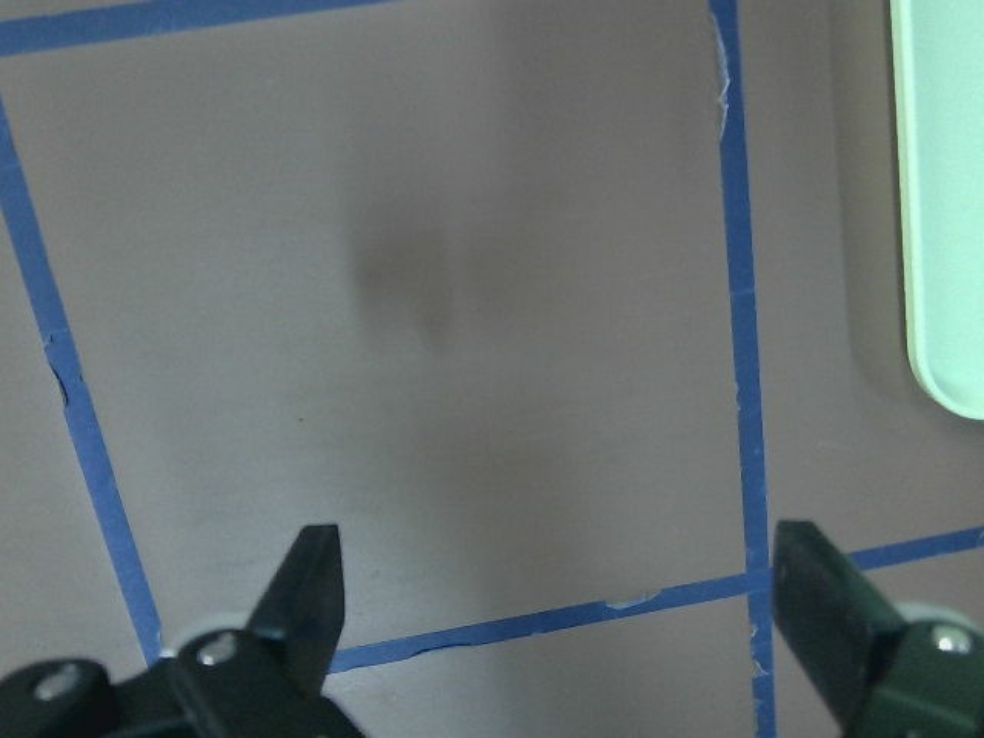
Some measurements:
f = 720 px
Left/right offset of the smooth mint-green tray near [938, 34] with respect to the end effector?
0.137 meters to the right
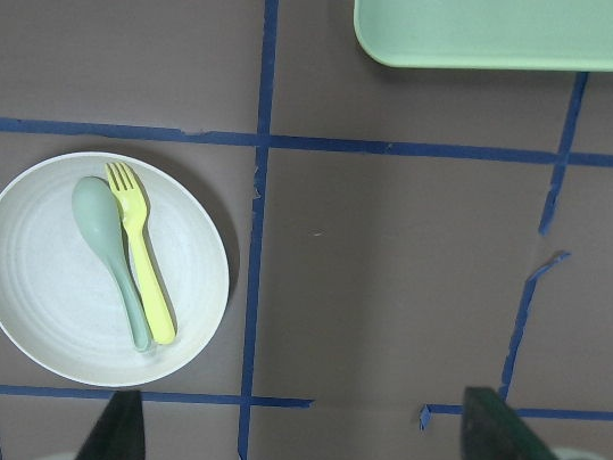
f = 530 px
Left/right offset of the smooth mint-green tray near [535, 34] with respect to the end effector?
0.183 meters to the right
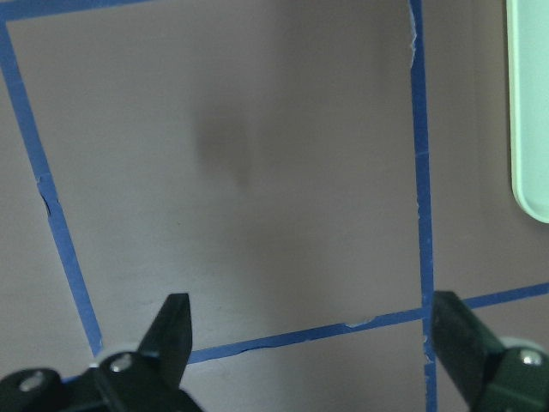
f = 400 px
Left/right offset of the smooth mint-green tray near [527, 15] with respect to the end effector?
0.140 meters to the right
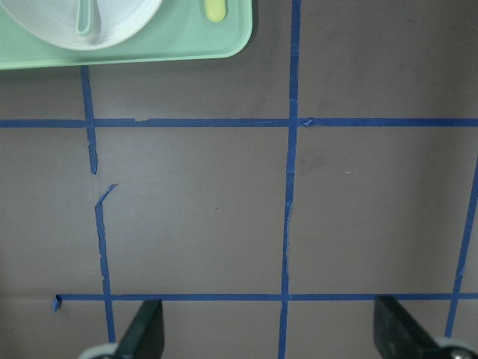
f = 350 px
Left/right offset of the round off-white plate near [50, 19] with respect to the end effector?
0.225 meters to the left
